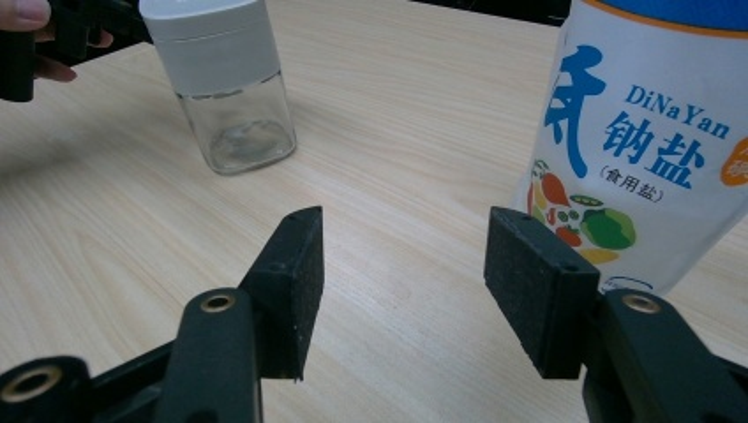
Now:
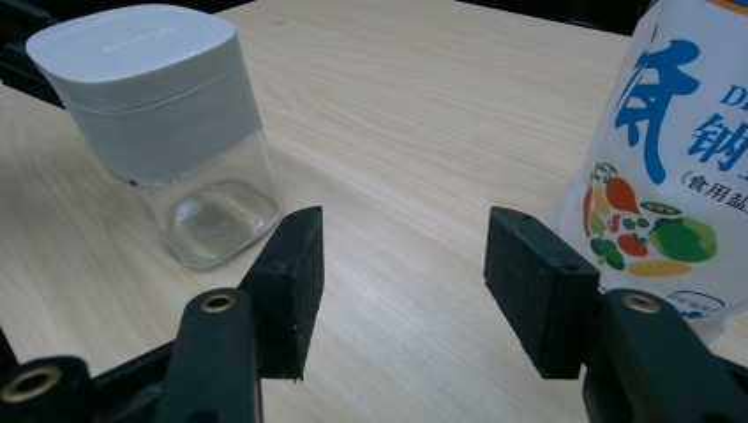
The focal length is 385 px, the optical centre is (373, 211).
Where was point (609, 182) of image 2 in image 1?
[543, 177]
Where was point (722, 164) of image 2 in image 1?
[631, 158]
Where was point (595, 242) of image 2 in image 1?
hidden
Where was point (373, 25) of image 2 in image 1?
[344, 31]
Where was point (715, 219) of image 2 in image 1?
[631, 209]
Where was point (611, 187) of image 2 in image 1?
[545, 182]
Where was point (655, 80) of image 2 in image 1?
[569, 82]
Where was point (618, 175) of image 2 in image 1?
[549, 171]
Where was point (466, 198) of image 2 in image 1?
[429, 197]
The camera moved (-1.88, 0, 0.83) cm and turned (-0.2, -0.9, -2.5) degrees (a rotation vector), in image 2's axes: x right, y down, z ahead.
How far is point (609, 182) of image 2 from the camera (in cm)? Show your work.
Same point in image 1: (543, 177)
Lens distortion: small
With the camera's turn undone = (543, 177) rotated by (0.2, 0.9, 2.5) degrees = (552, 183)
Shift in x = 552 - 609 = -57 px
Pixels from centre = 552 - 373 = 179 px
Depth = (focal length × move right - pixels from centre × move ahead) / shift = (385 × (-1.88) - 179 × 0.83) / (-57) = (-723.8 - 148.57) / (-57) = -872.37 / (-57) = 15.3 cm
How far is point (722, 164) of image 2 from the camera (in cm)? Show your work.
Same point in image 1: (631, 158)
Lens distortion: small
With the camera's turn undone = (631, 158) rotated by (0.2, 0.9, 2.5) degrees = (642, 168)
Shift in x = 642 - 722 = -80 px
Pixels from centre = 642 - 373 = 269 px
Depth = (focal length × move right - pixels from centre × move ahead) / shift = (385 × (-1.88) - 269 × 0.83) / (-80) = (-723.8 - 223.27) / (-80) = -947.07 / (-80) = 11.8 cm
